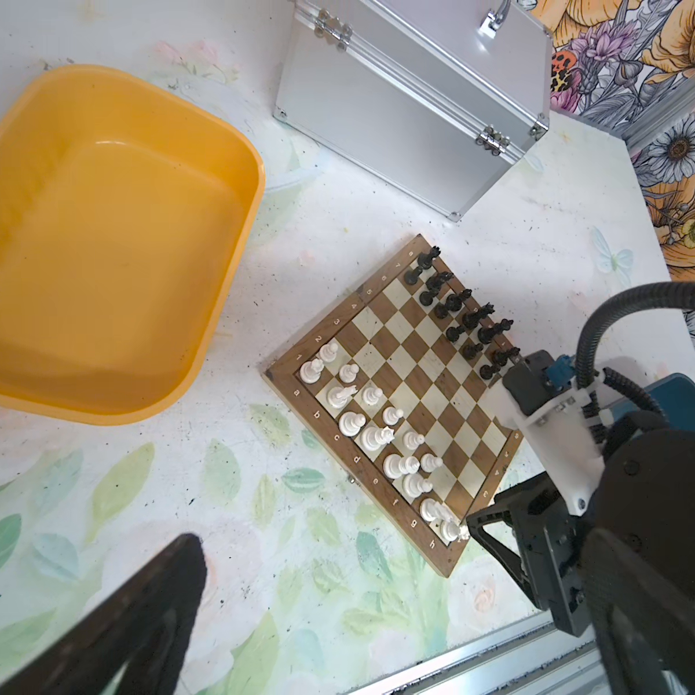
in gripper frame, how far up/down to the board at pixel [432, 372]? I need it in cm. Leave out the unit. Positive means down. +13.0
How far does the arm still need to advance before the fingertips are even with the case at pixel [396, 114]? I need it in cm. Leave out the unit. 39.2
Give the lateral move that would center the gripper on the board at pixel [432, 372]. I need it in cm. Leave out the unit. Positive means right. +4.1
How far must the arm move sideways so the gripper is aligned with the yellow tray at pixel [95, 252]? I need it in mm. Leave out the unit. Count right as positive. -238
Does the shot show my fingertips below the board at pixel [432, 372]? yes
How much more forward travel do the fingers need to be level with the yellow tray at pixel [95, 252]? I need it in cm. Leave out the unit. 24.9
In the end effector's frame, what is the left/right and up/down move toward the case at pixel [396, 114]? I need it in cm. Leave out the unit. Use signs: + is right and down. (+0.5, -9.6)
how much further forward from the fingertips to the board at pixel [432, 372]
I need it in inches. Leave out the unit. 11.4
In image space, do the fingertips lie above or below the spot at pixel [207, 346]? below
